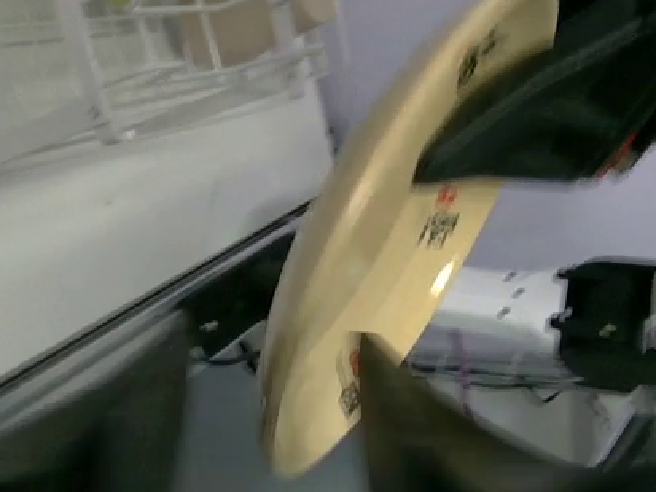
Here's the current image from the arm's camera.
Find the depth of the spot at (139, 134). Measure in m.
0.597 metres.
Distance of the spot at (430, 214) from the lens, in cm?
21.7 centimetres.
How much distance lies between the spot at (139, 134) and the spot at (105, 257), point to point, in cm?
12.5 centimetres.
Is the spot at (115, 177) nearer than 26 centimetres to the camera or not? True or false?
False.
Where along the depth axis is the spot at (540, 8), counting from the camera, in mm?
168 millimetres.
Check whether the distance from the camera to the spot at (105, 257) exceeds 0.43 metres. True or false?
True.
